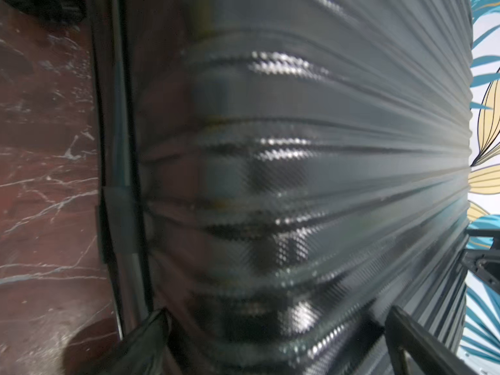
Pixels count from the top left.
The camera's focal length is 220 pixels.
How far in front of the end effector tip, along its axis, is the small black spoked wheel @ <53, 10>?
16.4 cm
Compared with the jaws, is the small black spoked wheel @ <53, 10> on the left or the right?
left
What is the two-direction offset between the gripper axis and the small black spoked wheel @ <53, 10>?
left by 18.6 cm, then up by 13.3 cm
